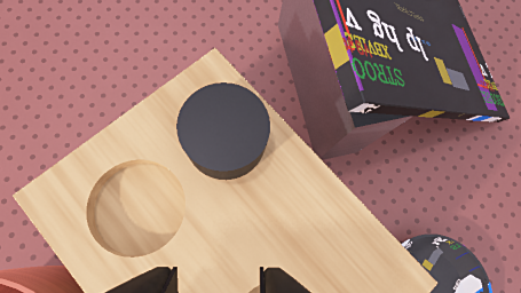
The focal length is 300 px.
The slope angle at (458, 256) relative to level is 49°.
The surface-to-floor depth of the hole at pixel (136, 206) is 0.3 in.
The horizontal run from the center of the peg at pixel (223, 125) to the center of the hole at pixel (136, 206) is 1.9 in.
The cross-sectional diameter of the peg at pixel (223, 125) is 1.4 in.
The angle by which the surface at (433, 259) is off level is 1°.
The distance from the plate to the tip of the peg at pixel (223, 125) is 0.8 in.
